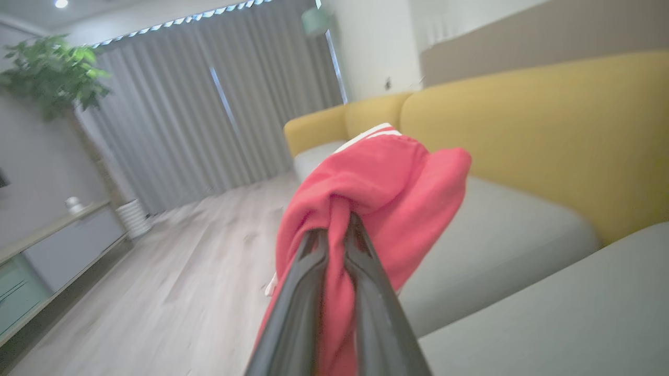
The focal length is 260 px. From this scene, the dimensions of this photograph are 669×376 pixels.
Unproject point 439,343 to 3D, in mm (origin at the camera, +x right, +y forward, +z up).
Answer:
(169, 406, -233)

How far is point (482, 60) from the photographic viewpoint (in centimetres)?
118.9

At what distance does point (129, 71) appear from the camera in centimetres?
287.2

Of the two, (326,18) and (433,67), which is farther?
(326,18)

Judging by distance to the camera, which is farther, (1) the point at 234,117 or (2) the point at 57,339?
(1) the point at 234,117

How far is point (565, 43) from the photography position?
2.724ft

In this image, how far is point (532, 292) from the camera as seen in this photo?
1.449 ft

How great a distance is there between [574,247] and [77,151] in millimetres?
3681

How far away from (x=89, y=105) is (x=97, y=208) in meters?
0.960

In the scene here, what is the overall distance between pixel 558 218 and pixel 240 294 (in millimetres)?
1306

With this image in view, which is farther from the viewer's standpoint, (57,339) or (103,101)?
(103,101)

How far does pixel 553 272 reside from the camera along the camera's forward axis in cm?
56.2

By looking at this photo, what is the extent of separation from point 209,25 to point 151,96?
1087mm

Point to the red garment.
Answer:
[389, 172]

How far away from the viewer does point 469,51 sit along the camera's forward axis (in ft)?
4.072

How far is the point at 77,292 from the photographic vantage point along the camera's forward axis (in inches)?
71.02

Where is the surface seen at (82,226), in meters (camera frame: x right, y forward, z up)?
(-1.922, 1.867, -0.206)

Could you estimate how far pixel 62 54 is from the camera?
2.072 metres
